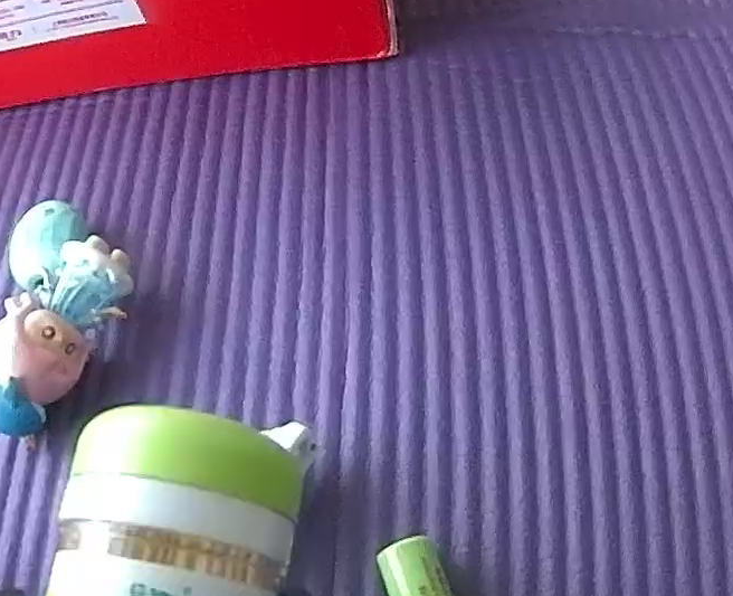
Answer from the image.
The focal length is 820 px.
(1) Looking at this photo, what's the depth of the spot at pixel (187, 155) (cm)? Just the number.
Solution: 33.5
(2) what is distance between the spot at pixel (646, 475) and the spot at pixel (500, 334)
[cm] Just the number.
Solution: 6.6
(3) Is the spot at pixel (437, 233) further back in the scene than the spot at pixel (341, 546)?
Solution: yep
